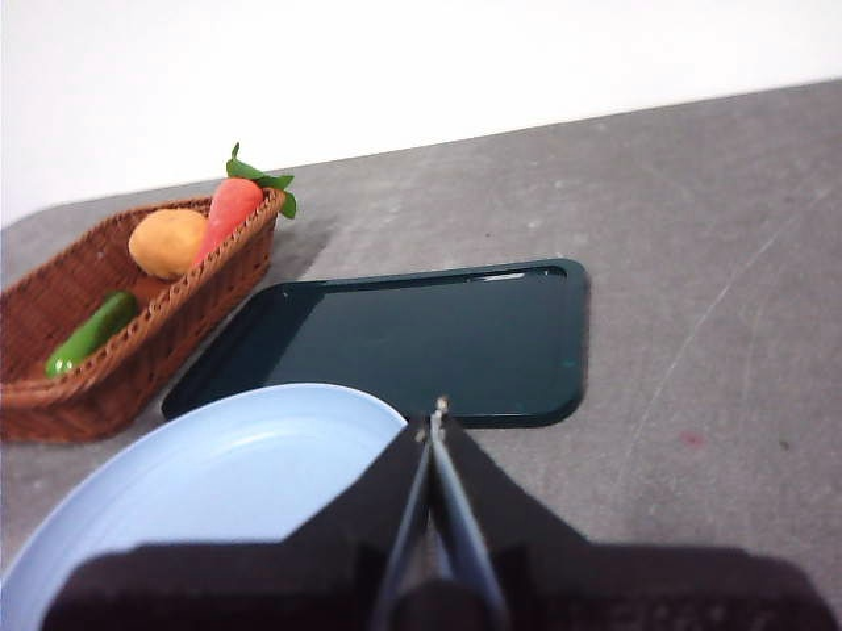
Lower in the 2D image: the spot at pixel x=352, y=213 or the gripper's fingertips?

The gripper's fingertips are lower in the 2D image.

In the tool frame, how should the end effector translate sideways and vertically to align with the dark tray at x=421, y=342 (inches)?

Go 0.3 inches left and 3.3 inches down.

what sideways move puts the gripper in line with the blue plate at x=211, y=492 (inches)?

4.7 inches left or so.

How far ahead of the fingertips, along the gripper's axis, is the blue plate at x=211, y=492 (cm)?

15.8 centimetres along the approach axis.

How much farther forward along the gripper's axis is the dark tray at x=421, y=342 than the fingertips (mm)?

248 millimetres more.

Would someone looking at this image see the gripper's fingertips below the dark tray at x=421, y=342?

Yes.

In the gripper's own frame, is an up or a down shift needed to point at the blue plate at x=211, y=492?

The gripper should go down.

